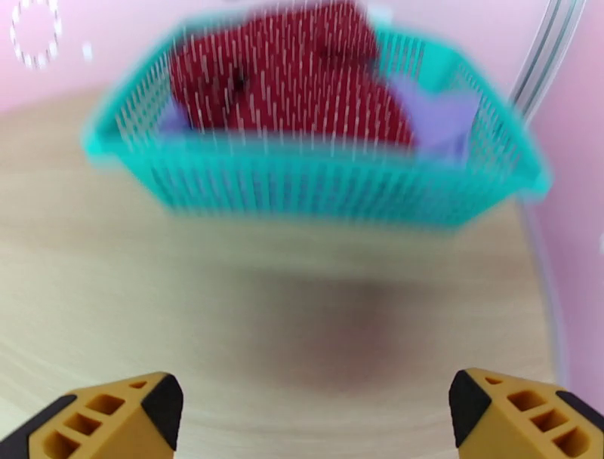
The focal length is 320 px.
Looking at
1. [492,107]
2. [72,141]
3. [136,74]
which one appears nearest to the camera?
[136,74]

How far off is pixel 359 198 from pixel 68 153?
0.353m

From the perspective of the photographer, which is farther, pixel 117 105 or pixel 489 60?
pixel 489 60

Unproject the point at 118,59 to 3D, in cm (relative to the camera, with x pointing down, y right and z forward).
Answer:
(-28.0, -30.1, 35.8)

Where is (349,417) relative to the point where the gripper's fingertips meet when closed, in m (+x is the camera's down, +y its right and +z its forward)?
(0.071, 0.024, 0.098)

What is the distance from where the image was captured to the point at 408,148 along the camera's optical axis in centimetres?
23.0

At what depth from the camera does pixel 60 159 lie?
0.941ft

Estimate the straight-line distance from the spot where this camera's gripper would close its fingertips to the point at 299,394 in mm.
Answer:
118

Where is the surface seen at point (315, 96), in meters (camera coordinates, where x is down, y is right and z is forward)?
(-0.107, 0.004, 0.222)

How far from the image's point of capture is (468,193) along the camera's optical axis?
0.695 ft

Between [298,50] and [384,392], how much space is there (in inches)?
11.08

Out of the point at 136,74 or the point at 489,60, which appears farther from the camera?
the point at 489,60

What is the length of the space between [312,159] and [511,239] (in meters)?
0.241

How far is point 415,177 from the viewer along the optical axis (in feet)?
0.643

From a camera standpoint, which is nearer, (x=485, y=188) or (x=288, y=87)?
(x=485, y=188)

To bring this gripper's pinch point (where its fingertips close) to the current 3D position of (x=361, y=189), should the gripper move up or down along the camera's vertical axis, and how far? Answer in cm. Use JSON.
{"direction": "up", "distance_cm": 8.3}

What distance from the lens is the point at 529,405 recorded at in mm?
63

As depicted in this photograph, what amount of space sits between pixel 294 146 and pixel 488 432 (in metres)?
0.157

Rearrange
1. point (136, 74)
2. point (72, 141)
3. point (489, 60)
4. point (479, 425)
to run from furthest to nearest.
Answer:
point (489, 60) > point (72, 141) > point (136, 74) > point (479, 425)

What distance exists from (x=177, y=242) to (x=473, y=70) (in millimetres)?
348

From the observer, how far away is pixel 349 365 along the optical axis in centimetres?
20.7

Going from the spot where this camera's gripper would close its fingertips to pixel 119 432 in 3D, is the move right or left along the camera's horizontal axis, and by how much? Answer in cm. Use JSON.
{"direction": "left", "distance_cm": 4.8}

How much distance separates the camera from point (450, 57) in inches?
12.37

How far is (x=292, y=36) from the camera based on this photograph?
0.805ft

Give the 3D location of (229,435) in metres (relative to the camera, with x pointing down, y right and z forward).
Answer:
(0.130, -0.053, 0.173)

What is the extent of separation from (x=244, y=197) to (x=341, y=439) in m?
0.190

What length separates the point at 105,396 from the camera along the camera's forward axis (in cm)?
6.8
